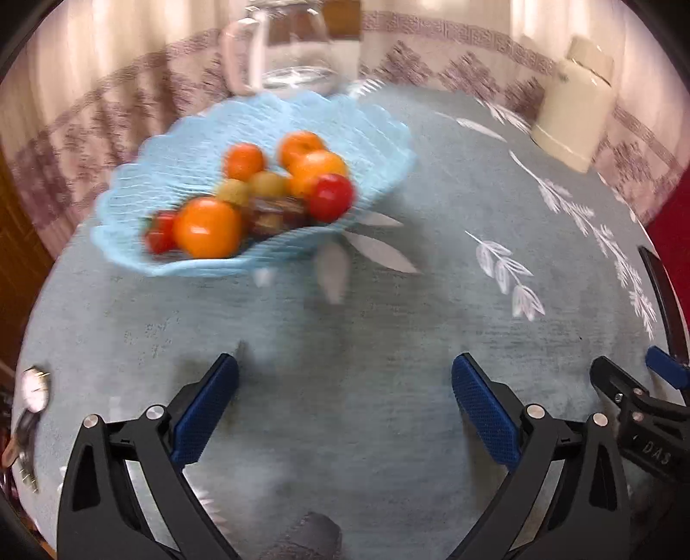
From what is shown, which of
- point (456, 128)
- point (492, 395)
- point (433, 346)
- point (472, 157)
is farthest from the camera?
point (456, 128)

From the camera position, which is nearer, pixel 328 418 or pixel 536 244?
pixel 328 418

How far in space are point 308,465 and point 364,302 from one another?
0.282 ft

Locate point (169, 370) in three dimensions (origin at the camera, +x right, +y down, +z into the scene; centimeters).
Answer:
(-9.0, 4.5, 11.1)

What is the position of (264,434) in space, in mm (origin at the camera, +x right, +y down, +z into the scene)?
(-34, 66, 98)

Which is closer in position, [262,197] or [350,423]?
[350,423]

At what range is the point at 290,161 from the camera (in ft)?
0.603

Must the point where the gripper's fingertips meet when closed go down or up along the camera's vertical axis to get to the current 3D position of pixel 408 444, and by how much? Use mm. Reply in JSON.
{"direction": "down", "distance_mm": 34}

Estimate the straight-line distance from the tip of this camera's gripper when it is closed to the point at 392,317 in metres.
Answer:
0.031

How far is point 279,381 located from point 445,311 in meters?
0.093

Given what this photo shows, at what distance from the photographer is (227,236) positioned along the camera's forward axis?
0.418 ft

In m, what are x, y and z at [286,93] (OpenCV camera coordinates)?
(-0.088, -0.296, 0.331)

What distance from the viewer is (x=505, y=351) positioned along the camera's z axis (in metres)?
0.122

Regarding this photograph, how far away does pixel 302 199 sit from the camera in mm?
155

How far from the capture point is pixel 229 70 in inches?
10.46

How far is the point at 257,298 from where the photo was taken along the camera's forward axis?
0.140 meters

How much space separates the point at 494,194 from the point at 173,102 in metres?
0.772

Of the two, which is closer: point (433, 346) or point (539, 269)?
point (433, 346)

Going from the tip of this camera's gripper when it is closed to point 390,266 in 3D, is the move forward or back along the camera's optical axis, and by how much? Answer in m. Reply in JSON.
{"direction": "forward", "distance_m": 0.025}

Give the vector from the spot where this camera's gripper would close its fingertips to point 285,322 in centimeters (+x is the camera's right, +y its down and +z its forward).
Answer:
(-2.9, -1.5, 0.1)

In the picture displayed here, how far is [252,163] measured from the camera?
17.0 cm

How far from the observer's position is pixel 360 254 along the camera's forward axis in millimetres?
160

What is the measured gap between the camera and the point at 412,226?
0.176 meters

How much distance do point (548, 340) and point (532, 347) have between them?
0.016 metres

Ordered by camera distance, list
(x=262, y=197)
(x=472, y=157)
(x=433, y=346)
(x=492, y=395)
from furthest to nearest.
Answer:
(x=472, y=157) → (x=262, y=197) → (x=433, y=346) → (x=492, y=395)

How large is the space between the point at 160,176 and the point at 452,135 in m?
0.319

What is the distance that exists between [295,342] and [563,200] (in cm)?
31.1
